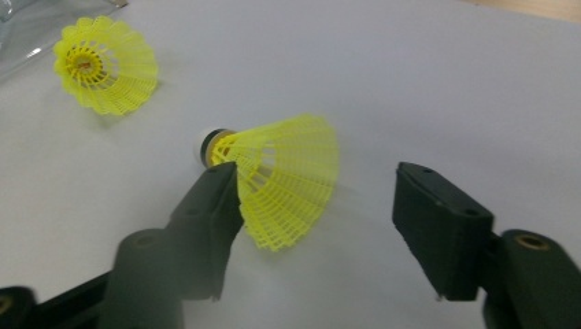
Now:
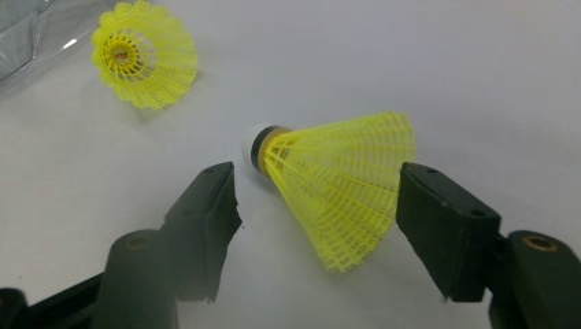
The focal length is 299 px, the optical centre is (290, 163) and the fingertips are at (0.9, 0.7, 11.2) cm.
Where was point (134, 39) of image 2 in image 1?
[98, 50]
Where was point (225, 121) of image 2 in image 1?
[181, 125]
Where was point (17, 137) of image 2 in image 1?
out of view
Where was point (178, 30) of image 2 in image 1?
[139, 43]
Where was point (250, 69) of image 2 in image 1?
[206, 79]
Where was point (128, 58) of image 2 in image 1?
[91, 68]
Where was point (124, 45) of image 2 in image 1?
[87, 56]
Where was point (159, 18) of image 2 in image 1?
[121, 32]
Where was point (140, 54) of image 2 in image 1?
[103, 64]
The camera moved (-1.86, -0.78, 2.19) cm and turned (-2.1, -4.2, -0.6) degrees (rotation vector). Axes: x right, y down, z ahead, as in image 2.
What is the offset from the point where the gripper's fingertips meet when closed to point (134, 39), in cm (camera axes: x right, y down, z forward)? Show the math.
Same point in image 1: (98, 50)
Lens distortion: small
Corrected for the turn = (98, 50) rotated by (2.1, 4.2, 0.6) degrees = (126, 41)
Disparity in x = 126 − 134 = -8 px, too small to triangulate
Estimated depth ≈ 21.1 cm
Right of the camera ≈ -11.1 cm
Down from the camera ≈ -8.9 cm
Offset = (right, down, depth) − fingertips = (-11.1, -8.9, 21.1) − (0.9, 0.7, 11.2) = (-12.0, -9.6, 9.9) cm
If I closed now, would that point be between the fingertips? no
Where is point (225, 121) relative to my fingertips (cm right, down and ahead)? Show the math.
Same point in image 1: (181, 125)
Lens distortion: small
Corrected for the turn = (181, 125) rotated by (2.1, 4.2, 0.6) degrees = (205, 114)
Disparity in x = 205 − 225 = -20 px
Pixels from centre = 205 − 290 = -85 px
Depth = (focal length × move right − pixels from centre × move ahead) / disparity = (299 × (-1.86) − (-85) × 2.19) / (-20) = (-556.14 − (-186.15)) / (-20) = -369.99 / (-20) = 18.5 cm
Right of the camera = (x − centre x) × depth / focal length = (225 − 290) × 18.5 / 299 = -4.0 cm
Down from the camera = (y − centre y) × depth / focal length = (121 − 163) × 18.5 / 299 = -2.6 cm
Offset = (right, down, depth) − fingertips = (-4.0, -2.6, 18.5) − (0.9, 0.7, 11.2) = (-4.9, -3.3, 7.3) cm
If I closed now, would that point be between the fingertips? no
